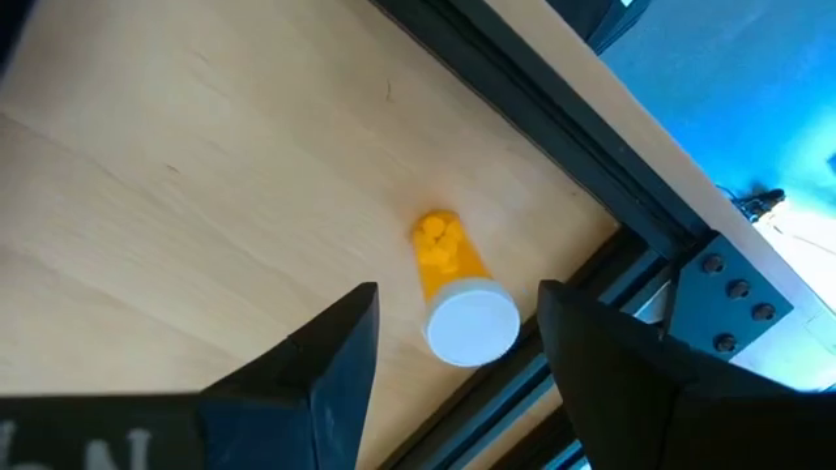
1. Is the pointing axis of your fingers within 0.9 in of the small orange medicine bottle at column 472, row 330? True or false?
True.
